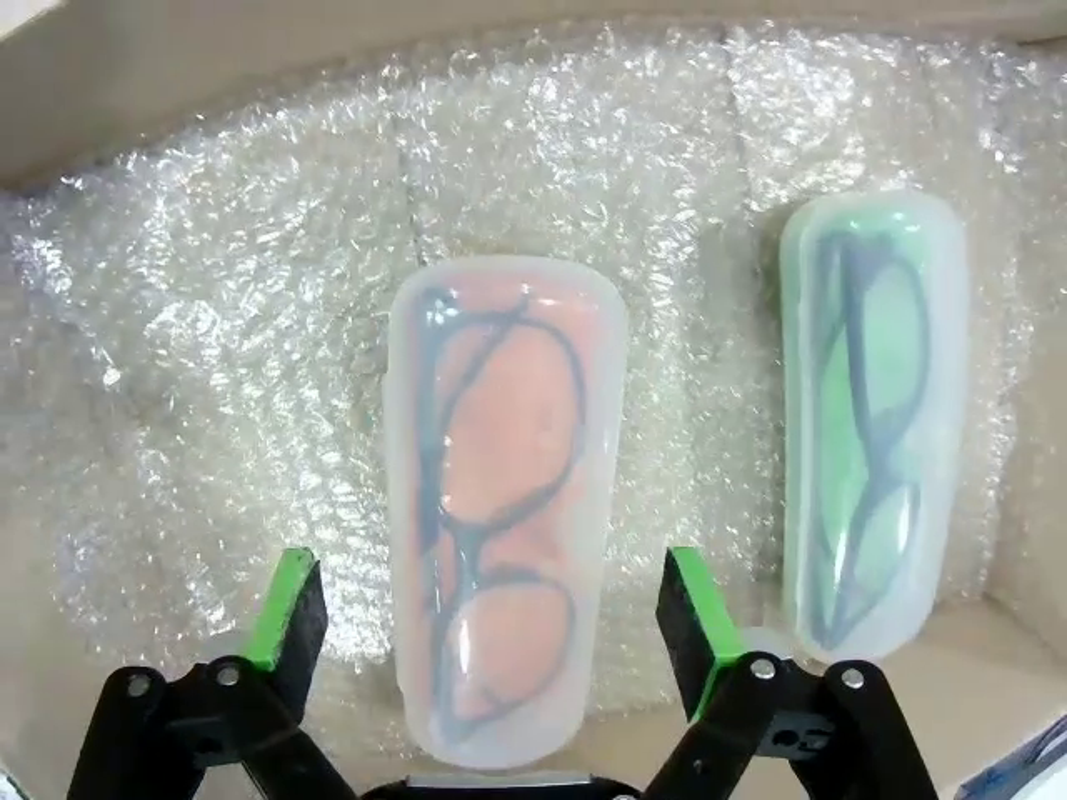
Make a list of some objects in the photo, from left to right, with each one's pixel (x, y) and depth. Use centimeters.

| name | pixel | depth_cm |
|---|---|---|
| cardboard box | [82, 79] | 8.4 |
| clear bubble wrap | [192, 322] | 16.0 |
| black eyeglasses | [455, 345] | 16.9 |
| orange cloth | [517, 427] | 17.8 |
| black eyeglasses | [862, 552] | 17.2 |

